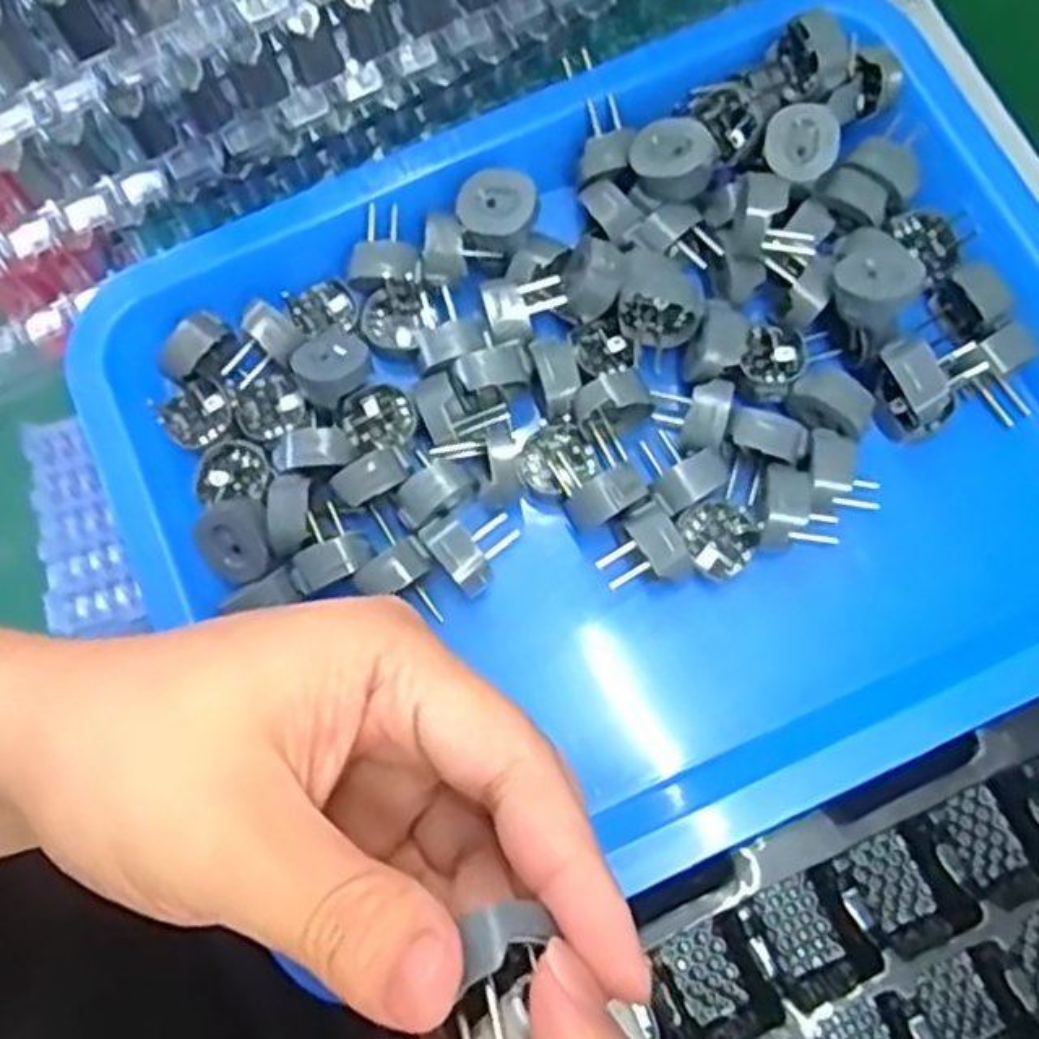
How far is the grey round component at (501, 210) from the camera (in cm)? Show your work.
Opposite edges: (497, 167), (497, 253)
Real span ≈ 3.0 cm
Span in pixels = 253 − 167 = 86 px
Focal length ≈ 970 px
Depth = focal length × real span / span in pixels = 970 × 3.0 / 86 = 33.8 cm
